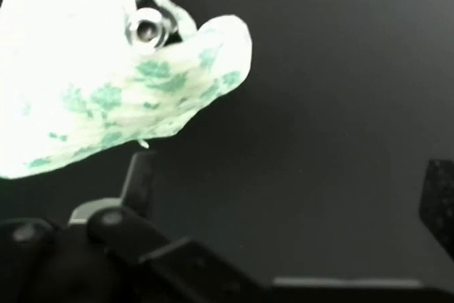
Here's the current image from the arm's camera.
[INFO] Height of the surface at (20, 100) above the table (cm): 17.7
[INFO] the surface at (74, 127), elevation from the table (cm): 17.0
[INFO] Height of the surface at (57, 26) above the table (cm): 16.6
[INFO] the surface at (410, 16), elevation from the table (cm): 0.0
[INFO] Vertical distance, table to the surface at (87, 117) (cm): 16.9
